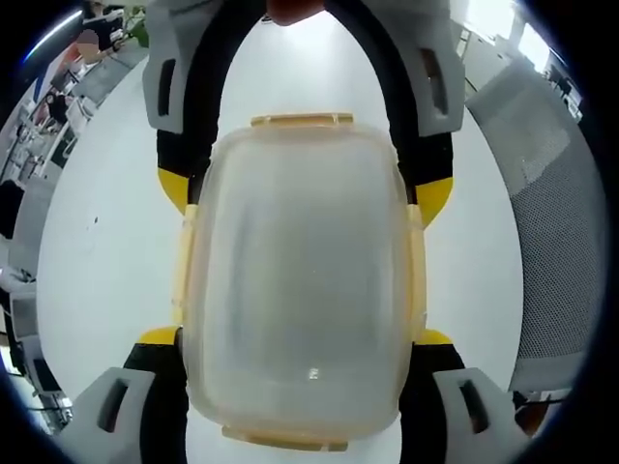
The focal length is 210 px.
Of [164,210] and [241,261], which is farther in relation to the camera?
[164,210]

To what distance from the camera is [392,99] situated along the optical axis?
0.205 ft

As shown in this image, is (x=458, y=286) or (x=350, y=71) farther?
(x=350, y=71)

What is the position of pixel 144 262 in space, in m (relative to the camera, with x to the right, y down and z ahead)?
(-0.177, 0.031, 0.176)

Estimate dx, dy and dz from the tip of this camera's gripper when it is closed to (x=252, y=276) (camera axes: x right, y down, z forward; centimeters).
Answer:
(-3.1, -2.3, 0.6)

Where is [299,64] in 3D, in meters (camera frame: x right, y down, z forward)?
(-0.008, -0.280, 0.251)

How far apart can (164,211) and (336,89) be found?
10.20 inches

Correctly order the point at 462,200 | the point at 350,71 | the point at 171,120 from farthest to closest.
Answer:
1. the point at 350,71
2. the point at 462,200
3. the point at 171,120

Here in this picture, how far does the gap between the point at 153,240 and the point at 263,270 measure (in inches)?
5.91

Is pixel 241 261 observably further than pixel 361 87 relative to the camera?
No

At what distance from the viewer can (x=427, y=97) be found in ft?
0.173

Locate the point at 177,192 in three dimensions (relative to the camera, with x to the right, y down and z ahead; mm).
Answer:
(-71, -24, 98)

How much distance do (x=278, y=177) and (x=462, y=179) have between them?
0.190 meters

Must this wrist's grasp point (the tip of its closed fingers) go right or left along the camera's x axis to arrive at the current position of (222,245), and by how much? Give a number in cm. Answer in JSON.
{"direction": "left", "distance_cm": 5.5}

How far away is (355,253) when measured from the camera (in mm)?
126

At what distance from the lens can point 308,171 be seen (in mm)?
142

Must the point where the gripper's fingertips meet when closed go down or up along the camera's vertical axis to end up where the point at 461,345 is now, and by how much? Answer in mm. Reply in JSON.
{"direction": "down", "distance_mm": 47}

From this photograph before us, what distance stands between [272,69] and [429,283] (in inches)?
14.45

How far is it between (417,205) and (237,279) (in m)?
0.118

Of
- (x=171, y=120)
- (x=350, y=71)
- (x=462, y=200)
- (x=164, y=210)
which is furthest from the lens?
(x=350, y=71)

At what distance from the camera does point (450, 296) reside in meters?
0.135

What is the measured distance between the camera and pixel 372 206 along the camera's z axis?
132 millimetres

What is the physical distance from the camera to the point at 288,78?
23.7 cm

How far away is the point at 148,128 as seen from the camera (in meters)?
0.256

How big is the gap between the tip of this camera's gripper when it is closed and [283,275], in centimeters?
2.7

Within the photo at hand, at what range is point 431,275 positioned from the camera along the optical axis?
5.64 inches
